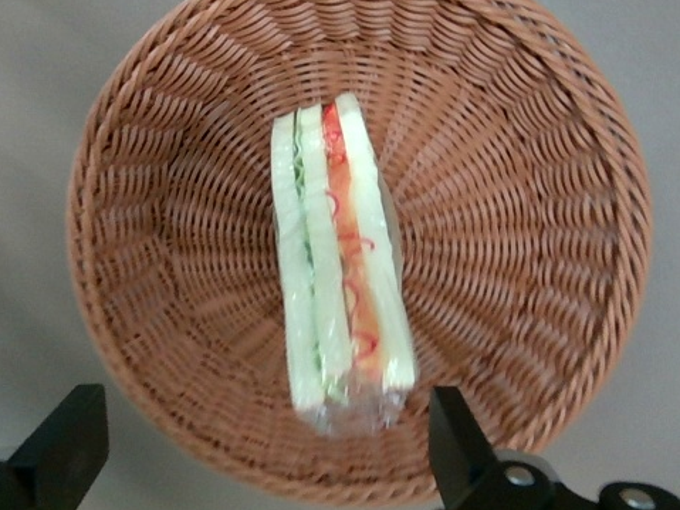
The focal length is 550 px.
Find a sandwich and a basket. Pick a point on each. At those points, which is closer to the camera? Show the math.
Sandwich: pixel (341, 264), depth ≈ 23.5 cm
Basket: pixel (196, 111), depth ≈ 31.1 cm
Depths: 23.5 < 31.1
Closer to the camera: sandwich
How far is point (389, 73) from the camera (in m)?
0.298
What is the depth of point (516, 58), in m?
0.263
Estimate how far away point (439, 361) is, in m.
0.332
